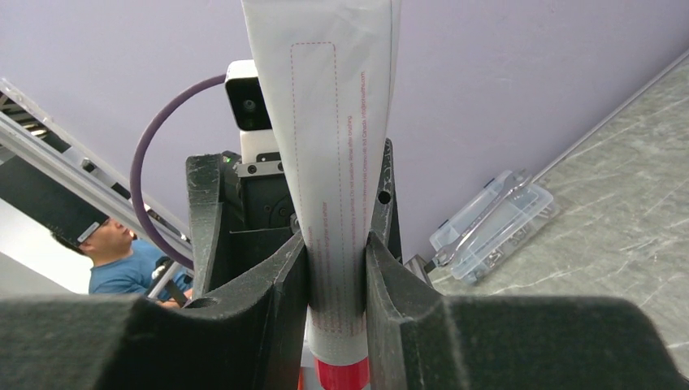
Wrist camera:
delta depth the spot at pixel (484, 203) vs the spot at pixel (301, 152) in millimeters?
537 millimetres
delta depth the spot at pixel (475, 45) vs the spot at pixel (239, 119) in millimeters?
371 millimetres
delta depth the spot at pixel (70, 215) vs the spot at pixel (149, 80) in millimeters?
125 millimetres
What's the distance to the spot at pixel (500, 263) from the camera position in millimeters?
579 millimetres
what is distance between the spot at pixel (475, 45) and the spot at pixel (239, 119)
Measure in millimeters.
514 millimetres
